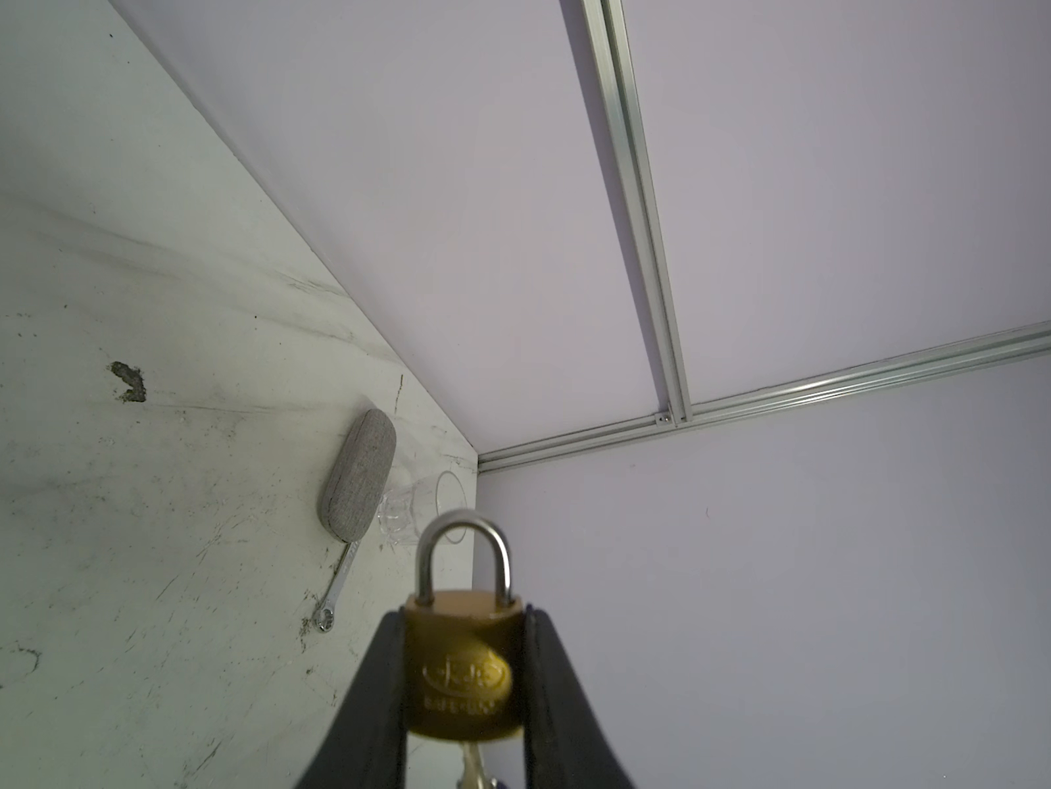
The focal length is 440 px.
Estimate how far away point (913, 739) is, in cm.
49.5
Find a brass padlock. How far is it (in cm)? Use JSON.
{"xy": [463, 626], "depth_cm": 8.2}
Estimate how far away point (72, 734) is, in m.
0.257
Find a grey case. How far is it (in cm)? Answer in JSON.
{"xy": [362, 466], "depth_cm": 50.0}
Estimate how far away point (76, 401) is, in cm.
29.7
